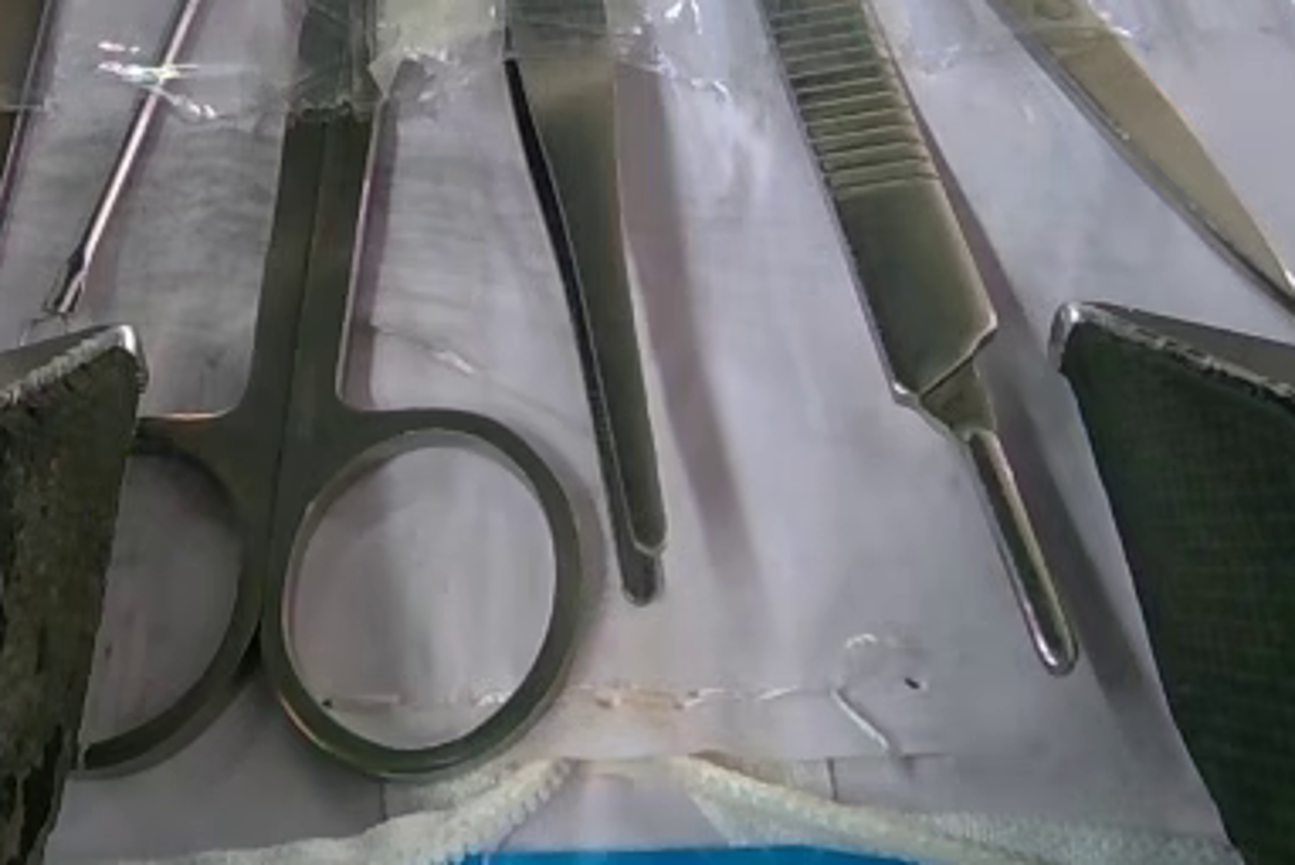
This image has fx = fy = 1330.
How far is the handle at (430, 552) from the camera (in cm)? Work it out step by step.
Physical size ≈ 2.6 cm
Opposite edges: (397, 777), (452, 411)
Size in the image = √((452 - 397)² + (777 - 411)²) = 370 px
Depth = focal length × physical size / size in the image = 1330 × 2.6 / 370 = 9.3 cm
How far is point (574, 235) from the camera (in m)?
0.108
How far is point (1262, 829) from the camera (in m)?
0.076
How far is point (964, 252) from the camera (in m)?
0.104
